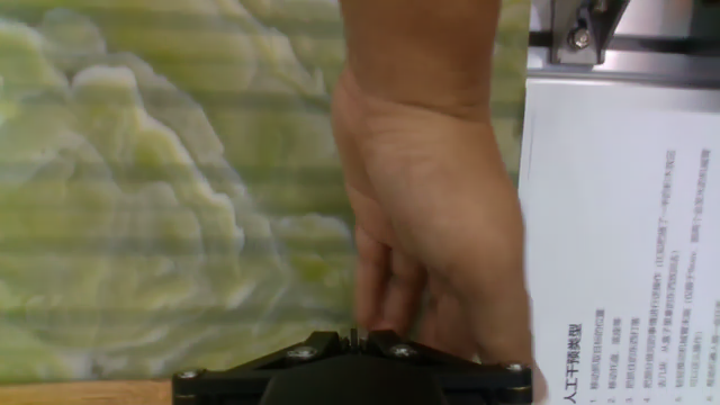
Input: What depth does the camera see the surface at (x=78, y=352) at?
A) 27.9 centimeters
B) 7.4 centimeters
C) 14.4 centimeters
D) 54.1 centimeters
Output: A
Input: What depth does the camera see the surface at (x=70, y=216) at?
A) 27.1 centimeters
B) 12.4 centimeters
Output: A
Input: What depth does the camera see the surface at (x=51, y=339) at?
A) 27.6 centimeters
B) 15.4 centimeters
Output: A
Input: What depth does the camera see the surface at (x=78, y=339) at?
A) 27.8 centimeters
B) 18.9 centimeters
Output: A
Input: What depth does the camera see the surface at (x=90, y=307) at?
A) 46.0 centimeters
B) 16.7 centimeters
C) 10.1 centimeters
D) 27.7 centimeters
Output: D
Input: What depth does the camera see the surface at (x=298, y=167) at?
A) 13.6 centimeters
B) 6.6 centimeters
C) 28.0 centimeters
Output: C
